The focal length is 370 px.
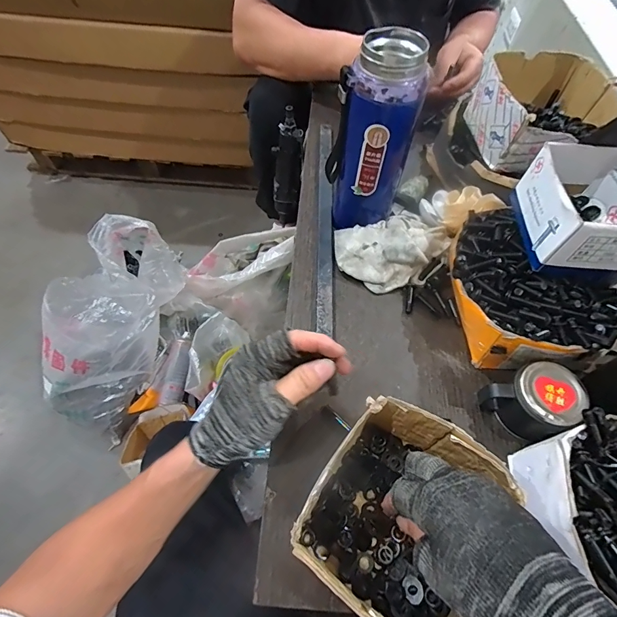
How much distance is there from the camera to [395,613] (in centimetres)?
28.7

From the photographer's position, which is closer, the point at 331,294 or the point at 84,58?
the point at 331,294

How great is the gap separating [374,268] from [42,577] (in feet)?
1.42

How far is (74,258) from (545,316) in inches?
52.32

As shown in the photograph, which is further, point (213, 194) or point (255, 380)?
point (213, 194)

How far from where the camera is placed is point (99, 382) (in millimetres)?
889

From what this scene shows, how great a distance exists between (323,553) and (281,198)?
0.60 meters

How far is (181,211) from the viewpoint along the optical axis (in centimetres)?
146.9

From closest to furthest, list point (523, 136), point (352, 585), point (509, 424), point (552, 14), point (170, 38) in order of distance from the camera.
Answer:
point (352, 585) < point (509, 424) < point (523, 136) < point (552, 14) < point (170, 38)

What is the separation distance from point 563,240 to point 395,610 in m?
0.34

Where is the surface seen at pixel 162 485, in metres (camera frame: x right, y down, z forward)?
(-0.123, 0.150, 0.313)

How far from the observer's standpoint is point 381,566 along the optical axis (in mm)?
309

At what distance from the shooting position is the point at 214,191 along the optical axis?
1.49 meters

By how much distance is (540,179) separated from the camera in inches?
14.71

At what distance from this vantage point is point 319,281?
1.506 feet

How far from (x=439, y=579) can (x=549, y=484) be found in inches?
5.18

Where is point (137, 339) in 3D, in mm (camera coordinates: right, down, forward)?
(-403, 73, 868)

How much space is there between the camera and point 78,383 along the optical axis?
2.857 feet

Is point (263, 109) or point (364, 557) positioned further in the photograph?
point (263, 109)

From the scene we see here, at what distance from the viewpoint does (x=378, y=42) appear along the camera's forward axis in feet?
1.18

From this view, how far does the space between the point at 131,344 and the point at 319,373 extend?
689mm

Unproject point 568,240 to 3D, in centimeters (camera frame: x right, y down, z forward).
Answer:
(23.5, -6.2, 33.3)

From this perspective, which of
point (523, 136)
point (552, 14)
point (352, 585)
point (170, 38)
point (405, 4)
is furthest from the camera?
point (170, 38)
